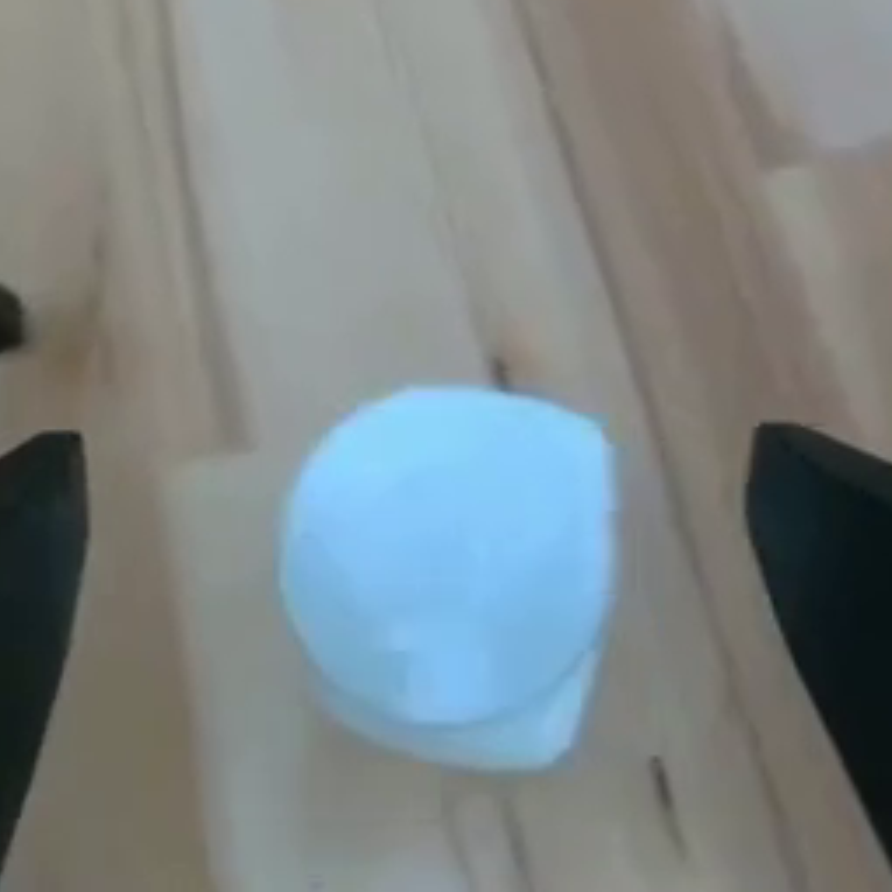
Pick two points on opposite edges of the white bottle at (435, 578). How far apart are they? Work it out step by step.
True span ~ 3.8 cm
Edge pixels: (278, 578), (613, 578)
Span in the image = 613 - 278 = 335 px
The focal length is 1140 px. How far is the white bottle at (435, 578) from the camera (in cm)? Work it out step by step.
Depth = focal length * true span / span in the image = 1140 * 3.8 / 335 = 12.9 cm
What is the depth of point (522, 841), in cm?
19.5
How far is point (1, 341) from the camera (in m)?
0.248
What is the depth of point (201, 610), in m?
0.222
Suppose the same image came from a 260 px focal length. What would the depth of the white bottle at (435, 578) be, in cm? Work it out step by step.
Depth = focal length * true span / span in the image = 260 * 3.8 / 335 = 2.9 cm
